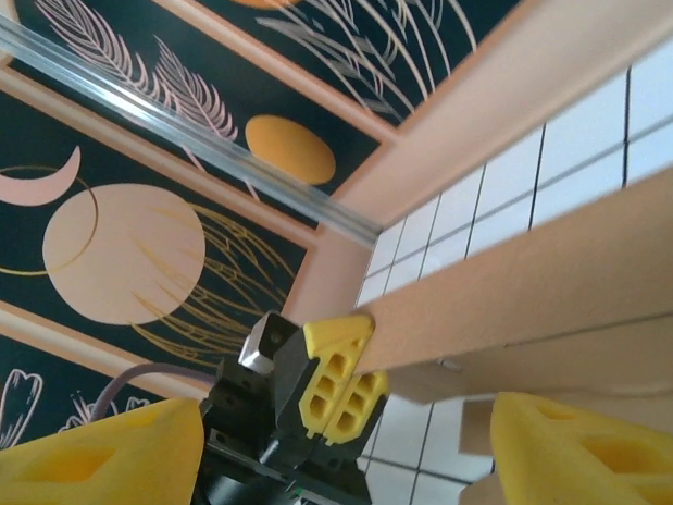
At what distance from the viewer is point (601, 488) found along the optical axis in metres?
0.06

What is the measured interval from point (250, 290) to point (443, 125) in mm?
436

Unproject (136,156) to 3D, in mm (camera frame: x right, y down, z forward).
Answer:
(-363, -175, 779)

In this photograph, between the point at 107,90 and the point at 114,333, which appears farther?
the point at 107,90

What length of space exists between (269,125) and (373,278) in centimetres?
32.2

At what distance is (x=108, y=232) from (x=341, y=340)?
64.3 cm

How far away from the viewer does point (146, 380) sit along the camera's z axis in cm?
67.9

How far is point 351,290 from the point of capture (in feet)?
2.85

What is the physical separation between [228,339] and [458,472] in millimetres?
483

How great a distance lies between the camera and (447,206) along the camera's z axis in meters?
0.64

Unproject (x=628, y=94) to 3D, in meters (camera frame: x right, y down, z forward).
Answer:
(0.274, -0.148, 0.401)

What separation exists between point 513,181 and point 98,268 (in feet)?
2.10

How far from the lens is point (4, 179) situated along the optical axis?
26.96 inches

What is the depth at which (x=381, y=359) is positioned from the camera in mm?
204

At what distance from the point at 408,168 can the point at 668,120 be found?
39.9 centimetres

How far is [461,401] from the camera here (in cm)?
41.1

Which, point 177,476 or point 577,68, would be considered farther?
point 577,68

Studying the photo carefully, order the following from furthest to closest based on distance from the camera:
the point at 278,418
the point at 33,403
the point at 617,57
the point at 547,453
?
the point at 33,403 > the point at 617,57 > the point at 278,418 > the point at 547,453

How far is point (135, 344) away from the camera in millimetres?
689

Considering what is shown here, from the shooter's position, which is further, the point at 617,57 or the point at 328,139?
the point at 328,139

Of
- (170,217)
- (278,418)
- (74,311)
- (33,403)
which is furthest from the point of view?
(170,217)

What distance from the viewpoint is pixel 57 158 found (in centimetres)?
72.4

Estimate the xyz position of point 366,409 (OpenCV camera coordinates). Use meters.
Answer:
(0.016, 0.082, 0.221)
